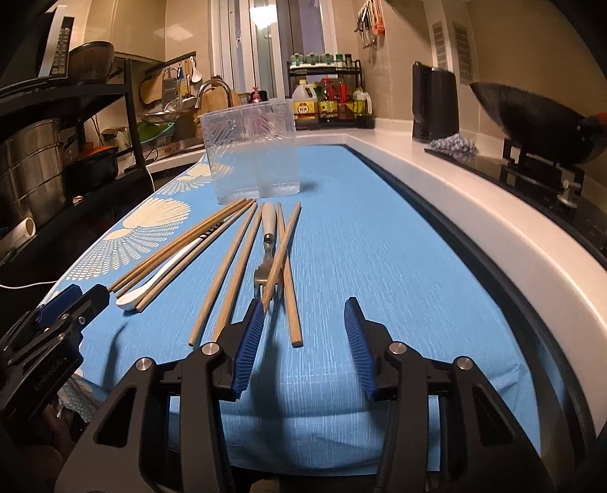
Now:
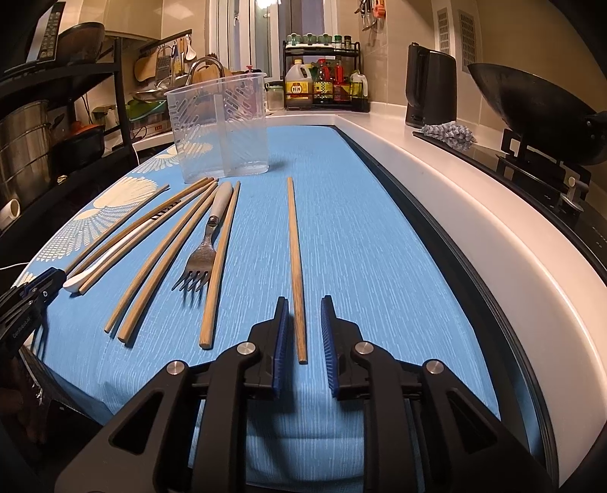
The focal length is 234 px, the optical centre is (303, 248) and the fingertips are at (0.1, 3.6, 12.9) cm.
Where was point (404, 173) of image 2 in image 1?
[424, 188]
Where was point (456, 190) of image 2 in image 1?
[472, 201]
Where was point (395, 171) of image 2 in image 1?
[415, 186]
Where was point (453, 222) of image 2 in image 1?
[472, 227]
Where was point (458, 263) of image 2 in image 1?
[481, 260]
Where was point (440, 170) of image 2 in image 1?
[454, 183]
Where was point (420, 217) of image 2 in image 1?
[441, 225]
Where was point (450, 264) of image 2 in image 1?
[474, 262]
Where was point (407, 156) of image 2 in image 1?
[426, 174]
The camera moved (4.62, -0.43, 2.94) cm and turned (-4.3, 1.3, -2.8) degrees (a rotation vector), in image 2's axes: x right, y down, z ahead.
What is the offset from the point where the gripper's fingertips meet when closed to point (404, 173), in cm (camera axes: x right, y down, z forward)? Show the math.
Match in image 1: (424, 188)
Lens distortion: too large to triangulate
Depth by eye ≈ 23.6 cm
Right of the camera ≈ 11.4 cm
Down from the camera ≈ -8.5 cm
Offset = (right, down, depth) − fingertips = (11.4, -8.5, 23.6) − (0.1, 3.6, 12.9) = (11.3, -12.1, 10.7) cm
If I closed now, would that point be between the fingertips? no
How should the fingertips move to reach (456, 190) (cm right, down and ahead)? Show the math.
Match in image 1: (472, 201)
Lens distortion: too large to triangulate
Depth by eye ≈ 14.6 cm
Right of the camera ≈ 11.6 cm
Down from the camera ≈ -4.5 cm
Offset = (right, down, depth) − fingertips = (11.6, -4.5, 14.6) − (0.1, 3.6, 12.9) = (11.5, -8.1, 1.7) cm
If I closed now, would that point be between the fingertips? no
